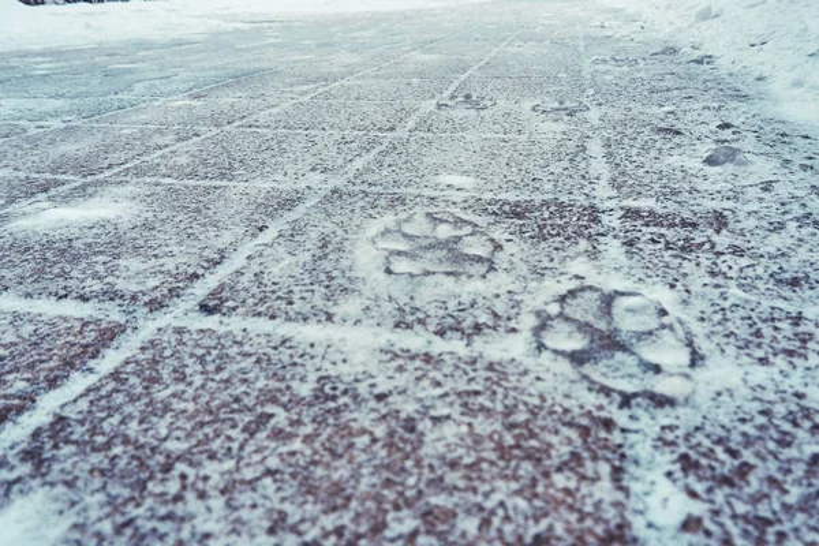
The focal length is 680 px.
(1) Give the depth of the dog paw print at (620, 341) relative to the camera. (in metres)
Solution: I'd estimate 0.366 metres.
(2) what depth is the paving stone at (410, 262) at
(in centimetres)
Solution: Somewhere near 44.9 centimetres.
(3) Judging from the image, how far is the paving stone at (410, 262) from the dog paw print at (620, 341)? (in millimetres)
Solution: Roughly 147 millimetres.
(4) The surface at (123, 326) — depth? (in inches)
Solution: Close to 15.5 inches.
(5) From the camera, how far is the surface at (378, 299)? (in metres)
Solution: It's roughly 0.410 metres from the lens.
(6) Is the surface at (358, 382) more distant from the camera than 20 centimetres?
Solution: Yes
